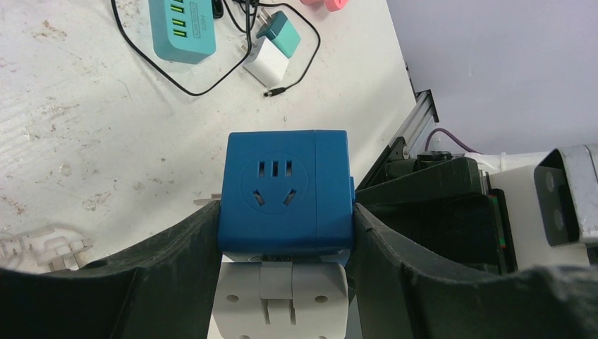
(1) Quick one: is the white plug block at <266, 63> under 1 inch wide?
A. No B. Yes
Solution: A
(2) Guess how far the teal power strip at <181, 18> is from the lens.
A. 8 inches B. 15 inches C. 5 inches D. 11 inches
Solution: D
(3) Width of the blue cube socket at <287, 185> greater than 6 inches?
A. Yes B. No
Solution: B
